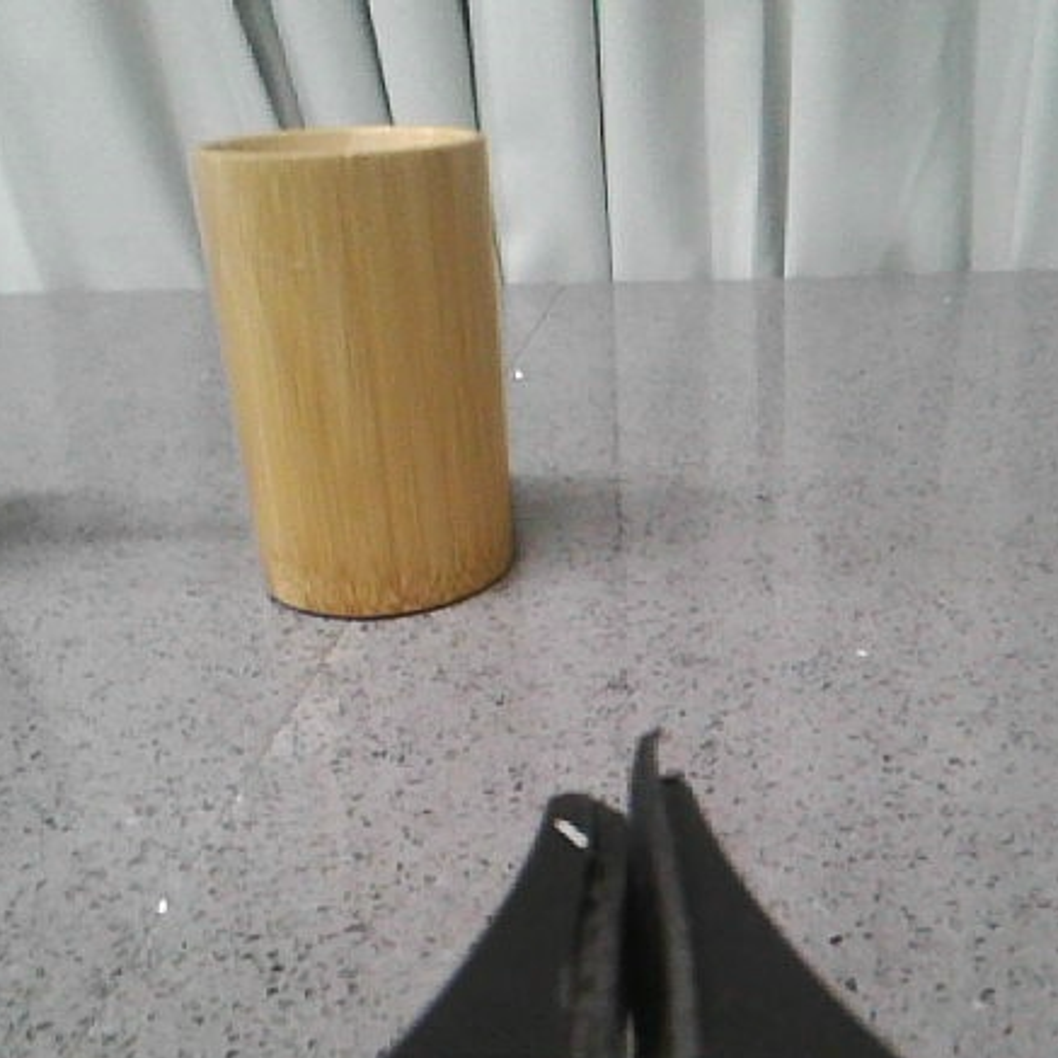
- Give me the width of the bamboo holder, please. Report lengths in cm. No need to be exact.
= 8
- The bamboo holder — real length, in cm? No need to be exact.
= 15
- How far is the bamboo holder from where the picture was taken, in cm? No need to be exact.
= 31
